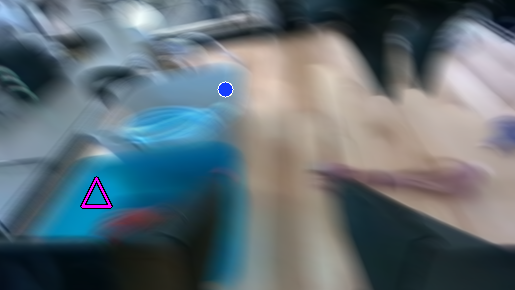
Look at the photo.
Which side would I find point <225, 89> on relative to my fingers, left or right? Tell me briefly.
Point <225, 89>? left.
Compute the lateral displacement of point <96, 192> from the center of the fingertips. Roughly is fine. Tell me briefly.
Around 21 cm to the left.
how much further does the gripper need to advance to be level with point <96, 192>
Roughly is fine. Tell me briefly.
18 cm.
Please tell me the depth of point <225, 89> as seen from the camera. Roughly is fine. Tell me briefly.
Approximately 42 cm.
